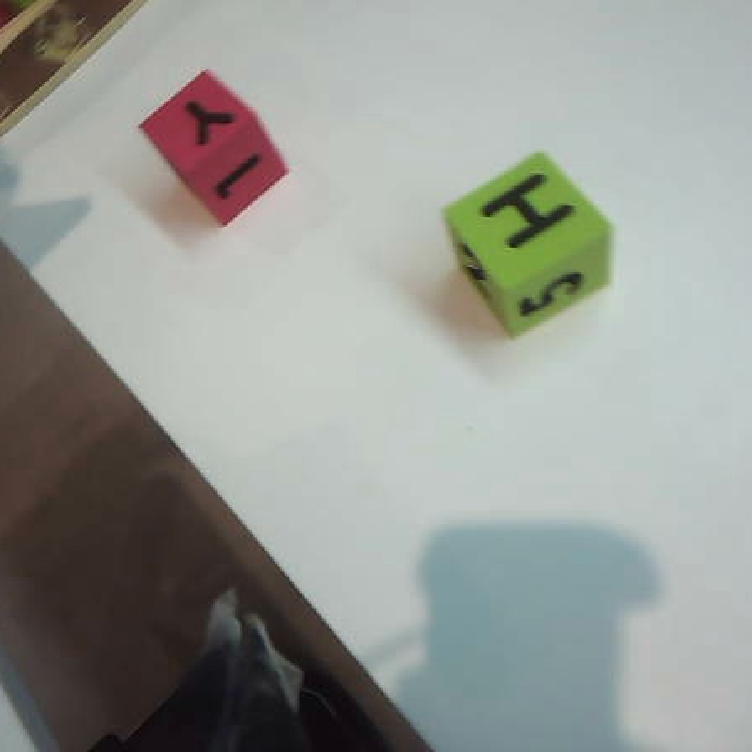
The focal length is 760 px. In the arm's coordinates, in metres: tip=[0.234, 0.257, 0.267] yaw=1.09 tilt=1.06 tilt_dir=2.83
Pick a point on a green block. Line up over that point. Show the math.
Green block: at (531, 239)
Going straight down, the gripper lands at: (463, 719)
Gap right in the picture ≈ 0.047 m
Gap up in the picture ≈ 0.179 m
Picture right, in the arm's axes = (cos(yaw), sin(yaw)) = (cos(1.09), sin(1.09)) = (0.462, 0.887)
Picture up, in the arm's axes = (-sin(yaw), cos(yaw)) = (-0.887, 0.462)
Move = gap right × picture right + gap up × picture up = 0.047 × (0.462, 0.887) + 0.179 × (-0.887, 0.462) = (-0.137, 0.124) m
New position = tip + move = (0.234, 0.257) + (-0.137, 0.124) = (0.097, 0.381) m
Length of the move = √((-0.137)² + 0.124²) = 0.185 m
Already lined up (within 0.02 m)? 0.185 ≥ 0.02, so no
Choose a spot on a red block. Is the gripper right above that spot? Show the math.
Red block: at (207, 131)
Going straight down, the gripper lands at: (463, 719)
Gap right in the picture ≈ -0.107 m
Gap up in the picture ≈ 0.274 m
Picture right, in the arm's axes = (cos(yaw), sin(yaw)) = (cos(1.09), sin(1.09)) = (0.462, 0.887)
Picture up, in the arm's axes = (-sin(yaw), cos(yaw)) = (-0.887, 0.462)
Move = gap right × picture right + gap up × picture up = -0.107 × (0.462, 0.887) + 0.274 × (-0.887, 0.462) = (-0.292, 0.032) m
New position = tip + move = (0.234, 0.257) + (-0.292, 0.032) = (-0.058, 0.289) m
Length of the move = √((-0.292)² + 0.032²) = 0.294 m
Lined up (within 0.02 m)? 0.294 ≥ 0.02, so no
